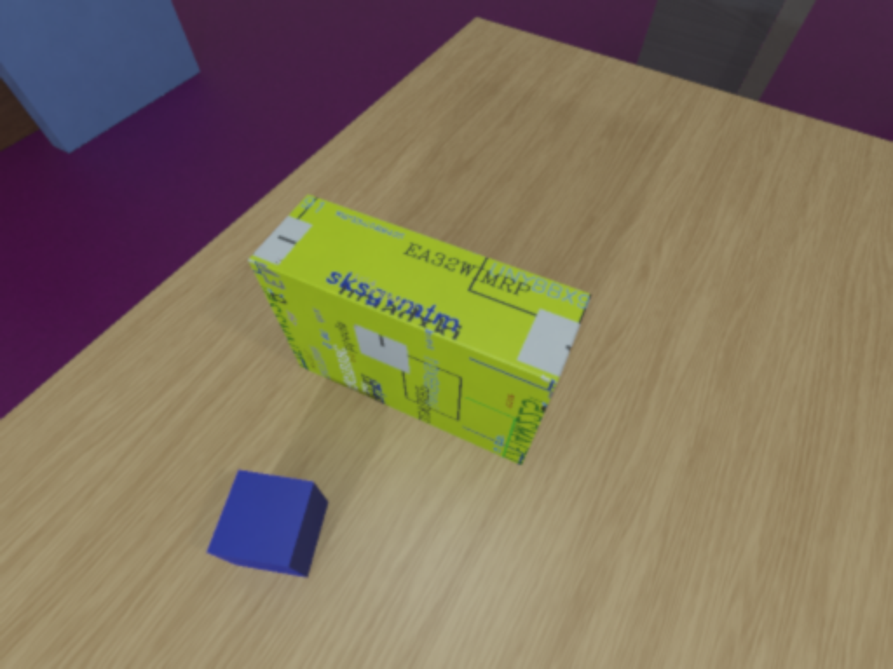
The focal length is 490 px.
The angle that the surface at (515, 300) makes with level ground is 0 degrees.
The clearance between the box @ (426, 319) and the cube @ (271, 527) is 69 mm.
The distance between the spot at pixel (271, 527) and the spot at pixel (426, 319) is 130 mm.
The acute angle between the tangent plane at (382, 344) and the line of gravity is 0 degrees.
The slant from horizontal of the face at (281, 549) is 1 degree.
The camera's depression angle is 57 degrees.
